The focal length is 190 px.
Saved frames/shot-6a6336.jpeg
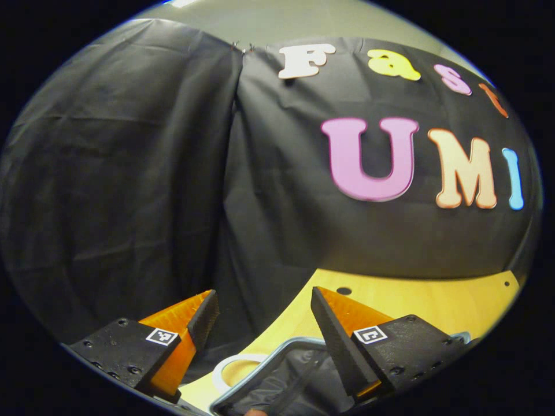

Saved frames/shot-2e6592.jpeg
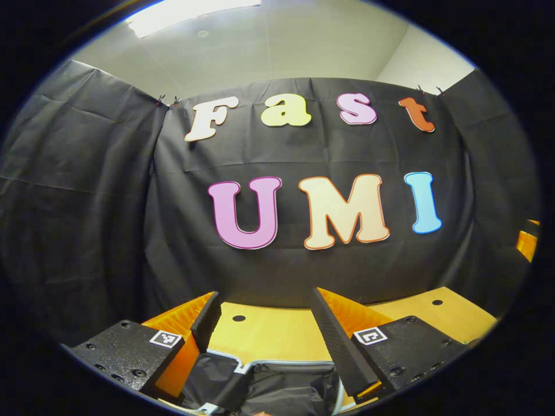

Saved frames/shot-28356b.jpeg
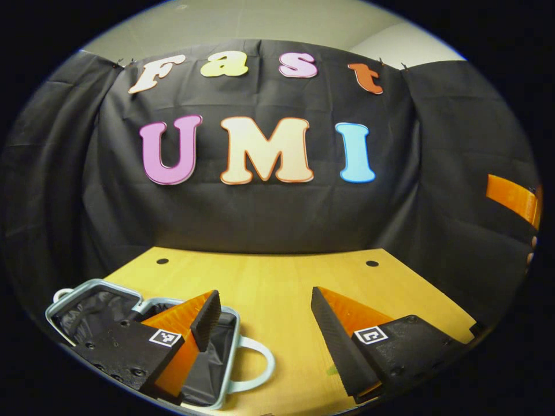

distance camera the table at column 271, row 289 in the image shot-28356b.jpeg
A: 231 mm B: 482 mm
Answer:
B
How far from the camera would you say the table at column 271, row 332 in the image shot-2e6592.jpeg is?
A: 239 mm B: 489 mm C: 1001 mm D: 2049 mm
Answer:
B
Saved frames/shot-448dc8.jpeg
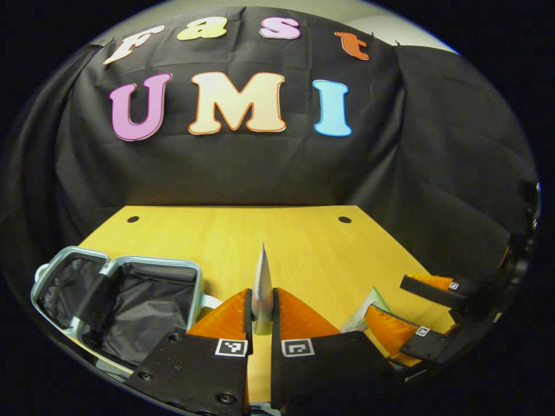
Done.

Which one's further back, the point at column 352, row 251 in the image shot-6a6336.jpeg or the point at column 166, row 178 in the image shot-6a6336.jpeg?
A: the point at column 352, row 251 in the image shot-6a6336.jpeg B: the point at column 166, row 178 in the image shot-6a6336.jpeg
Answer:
A
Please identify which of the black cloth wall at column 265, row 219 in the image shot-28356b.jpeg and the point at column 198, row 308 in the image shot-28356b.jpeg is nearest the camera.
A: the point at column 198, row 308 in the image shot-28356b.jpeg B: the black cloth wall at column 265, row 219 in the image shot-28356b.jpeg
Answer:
A
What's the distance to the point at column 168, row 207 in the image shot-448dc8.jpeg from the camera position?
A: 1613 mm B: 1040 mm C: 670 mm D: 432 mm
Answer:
C
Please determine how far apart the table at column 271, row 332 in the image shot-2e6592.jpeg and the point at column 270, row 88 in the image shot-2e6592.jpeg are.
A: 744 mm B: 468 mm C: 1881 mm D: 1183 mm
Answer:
D
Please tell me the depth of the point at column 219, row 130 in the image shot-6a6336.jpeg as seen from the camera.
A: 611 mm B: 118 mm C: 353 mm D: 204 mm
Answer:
A
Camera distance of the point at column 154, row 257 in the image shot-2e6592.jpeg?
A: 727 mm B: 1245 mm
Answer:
A
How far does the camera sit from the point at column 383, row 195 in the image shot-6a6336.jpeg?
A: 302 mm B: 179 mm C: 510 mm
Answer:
C
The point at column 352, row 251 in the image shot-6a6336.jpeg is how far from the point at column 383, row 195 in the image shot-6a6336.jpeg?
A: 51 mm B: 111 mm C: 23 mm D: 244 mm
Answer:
D
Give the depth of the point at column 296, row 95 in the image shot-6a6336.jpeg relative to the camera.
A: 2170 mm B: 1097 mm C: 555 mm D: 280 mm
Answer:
C
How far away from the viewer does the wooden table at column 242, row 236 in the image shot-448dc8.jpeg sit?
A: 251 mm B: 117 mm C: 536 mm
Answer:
C
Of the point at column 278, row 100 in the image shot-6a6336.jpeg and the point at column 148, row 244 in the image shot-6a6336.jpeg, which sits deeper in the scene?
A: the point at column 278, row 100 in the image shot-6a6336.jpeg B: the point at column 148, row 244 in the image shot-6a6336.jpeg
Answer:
A
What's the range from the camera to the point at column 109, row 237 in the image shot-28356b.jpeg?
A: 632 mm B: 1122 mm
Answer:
A
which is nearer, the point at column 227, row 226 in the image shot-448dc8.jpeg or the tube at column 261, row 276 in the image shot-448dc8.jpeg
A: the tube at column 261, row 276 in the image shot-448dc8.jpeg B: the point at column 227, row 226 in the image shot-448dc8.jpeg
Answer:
A
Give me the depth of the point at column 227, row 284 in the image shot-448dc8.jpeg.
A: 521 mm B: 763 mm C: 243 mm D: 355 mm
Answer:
D
